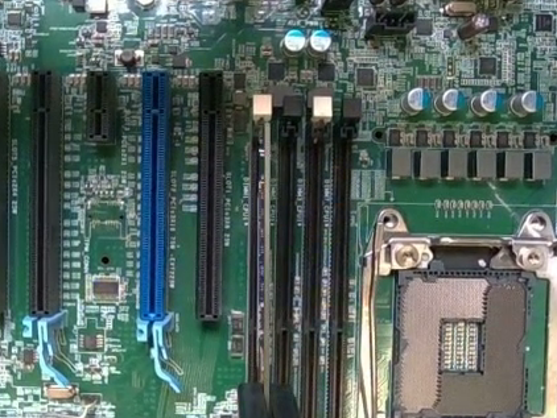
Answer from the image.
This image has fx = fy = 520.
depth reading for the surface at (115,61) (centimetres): 19
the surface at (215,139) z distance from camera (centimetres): 19
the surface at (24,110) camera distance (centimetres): 19
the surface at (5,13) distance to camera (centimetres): 19
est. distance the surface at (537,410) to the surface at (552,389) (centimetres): 1
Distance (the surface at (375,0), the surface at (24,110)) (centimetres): 14
